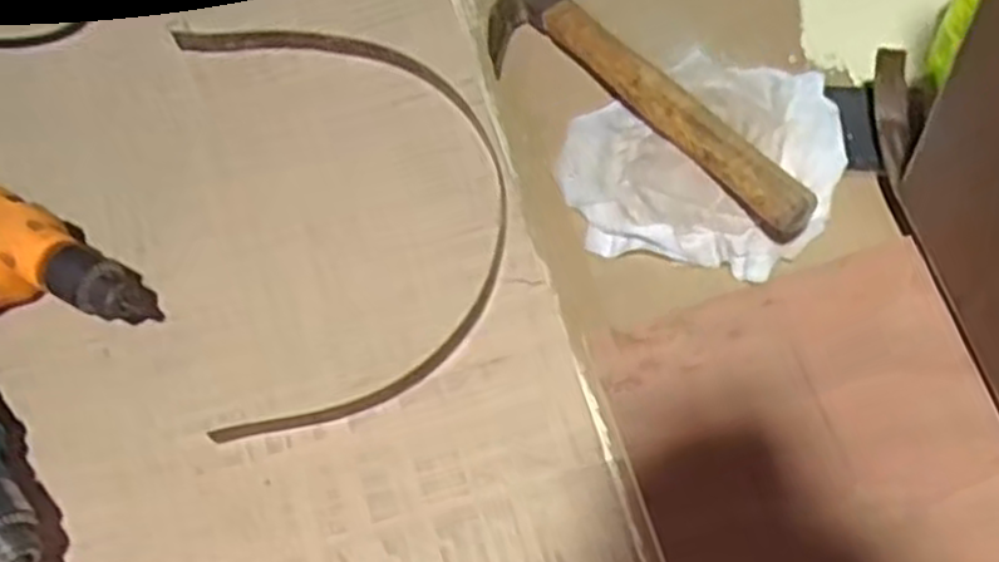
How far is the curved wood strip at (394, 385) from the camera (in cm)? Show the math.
Edge pixels: (330, 32), (330, 423)
Physical span ≈ 29.5 cm
Span in the image = 423 - 32 = 391 px
Focal length ≈ 950 px
Depth = focal length × physical span / span in the image = 950 × 29.5 / 391 = 71.7 cm
